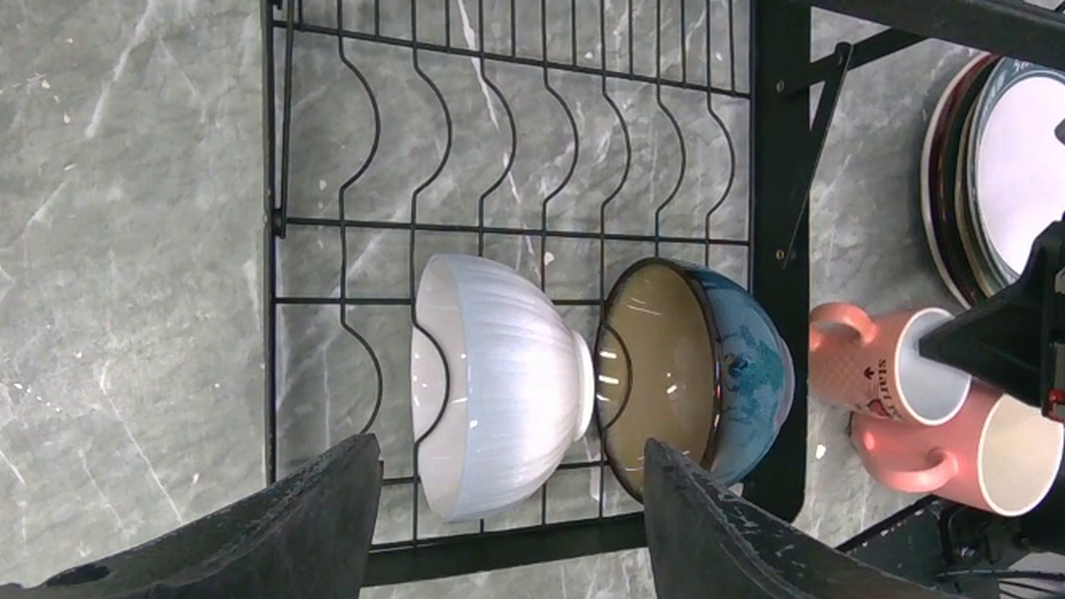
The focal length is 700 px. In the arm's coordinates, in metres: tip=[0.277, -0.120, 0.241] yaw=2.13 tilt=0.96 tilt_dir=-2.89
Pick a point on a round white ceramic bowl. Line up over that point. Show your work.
Round white ceramic bowl: pixel (503, 384)
Where the gripper would land: (351, 408)
Error right in the image ≈ 0.037 m
Error up in the image ≈ 0.014 m
Image right, in the arm's axes = (cos(yaw), sin(yaw)) = (cos(2.13), sin(2.13)) = (-0.531, 0.848)
Image up, in the arm's axes = (-sin(yaw), cos(yaw)) = (-0.848, -0.531)
Move = error right × image right + error up × image up = 0.037 × (-0.531, 0.848) + 0.014 × (-0.848, -0.531) = (-0.032, 0.024) m
New position = tip + move = (0.277, -0.120) + (-0.032, 0.024) = (0.245, -0.096) m
Length of the move = √((-0.032)² + 0.024²) = 0.040 m
Lined up before the move (within 0.02 m)? 0.040 ≥ 0.02, so no
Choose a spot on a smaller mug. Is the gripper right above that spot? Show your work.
Smaller mug: pixel (873, 376)
Where the gripper would land: (351, 408)
Error right in the image ≈ 0.285 m
Error up in the image ≈ 0.020 m
Image right, in the arm's axes = (cos(yaw), sin(yaw)) = (cos(2.13), sin(2.13)) = (-0.531, 0.848)
Image up, in the arm's axes = (-sin(yaw), cos(yaw)) = (-0.848, -0.531)
Move = error right × image right + error up × image up = 0.285 × (-0.531, 0.848) + 0.020 × (-0.848, -0.531) = (-0.168, 0.231) m
New position = tip + move = (0.277, -0.120) + (-0.168, 0.231) = (0.109, 0.111) m
Length of the move = √((-0.168)² + 0.231²) = 0.286 m
Lined up (within 0.02 m)? 0.286 ≥ 0.02, so no
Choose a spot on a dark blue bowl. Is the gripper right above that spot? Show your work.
Dark blue bowl: pixel (754, 363)
Where the gripper would land: (351, 408)
Error right in the image ≈ 0.148 m
Error up in the image ≈ 0.024 m
Image right, in the arm's axes = (cos(yaw), sin(yaw)) = (cos(2.13), sin(2.13)) = (-0.531, 0.848)
Image up, in the arm's axes = (-sin(yaw), cos(yaw)) = (-0.848, -0.531)
Move = error right × image right + error up × image up = 0.148 × (-0.531, 0.848) + 0.024 × (-0.848, -0.531) = (-0.099, 0.113) m
New position = tip + move = (0.277, -0.120) + (-0.099, 0.113) = (0.178, -0.007) m
Length of the move = √((-0.099)² + 0.113²) = 0.150 m
Lined up (within 0.02 m)? 0.150 ≥ 0.02, so no
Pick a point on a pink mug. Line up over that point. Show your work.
Pink mug: pixel (982, 460)
Where the gripper would land: (351, 408)
Error right in the image ≈ 0.345 m
Error up in the image ≈ -0.028 m
Image right, in the arm's axes = (cos(yaw), sin(yaw)) = (cos(2.13), sin(2.13)) = (-0.531, 0.848)
Image up, in the arm's axes = (-sin(yaw), cos(yaw)) = (-0.848, -0.531)
Move = error right × image right + error up × image up = 0.345 × (-0.531, 0.848) + (-0.028) × (-0.848, -0.531) = (-0.159, 0.307) m
New position = tip + move = (0.277, -0.120) + (-0.159, 0.307) = (0.118, 0.187) m
Length of the move = √((-0.159)² + 0.307²) = 0.346 m
Lined up before the move (within 0.02 m)? 0.346 ≥ 0.02, so no
